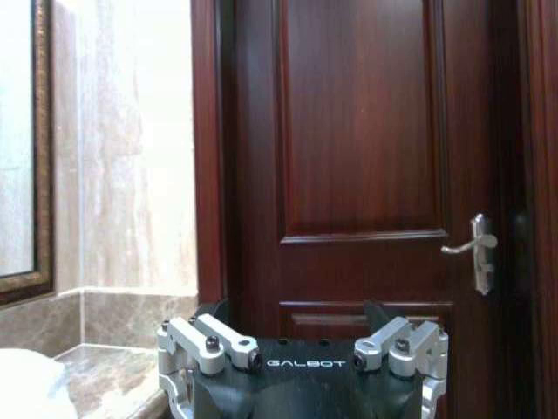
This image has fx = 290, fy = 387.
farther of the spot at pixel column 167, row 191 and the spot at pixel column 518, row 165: the spot at pixel column 167, row 191
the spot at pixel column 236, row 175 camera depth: 30.4 inches
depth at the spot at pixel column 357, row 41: 29.0 inches
